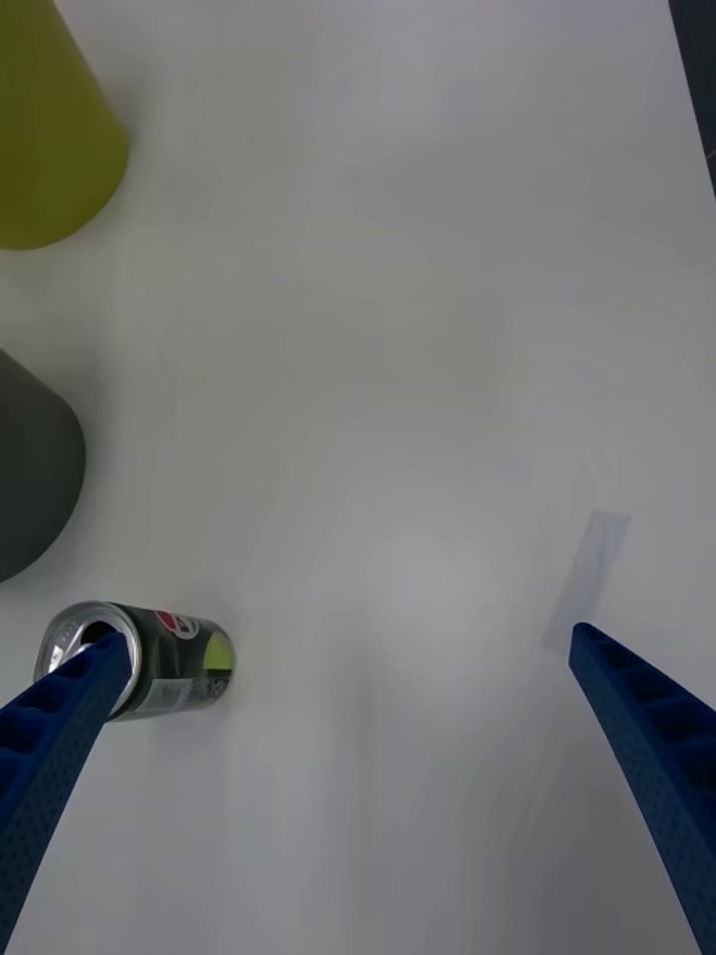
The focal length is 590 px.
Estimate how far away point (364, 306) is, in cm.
39.4
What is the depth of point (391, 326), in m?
0.39
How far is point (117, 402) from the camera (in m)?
0.41
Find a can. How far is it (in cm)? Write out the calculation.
Position in the image: (167, 661)
Endpoints: (125, 719), (144, 608)
Size in pixels = sqrt((144 - 125)^2 + (719 - 608)^2) = 113 px
Actual size ≈ 4.8 cm
Distance = focal length * actual size / size in pixels = 590 * 4.8 / 113 = 25.1 cm
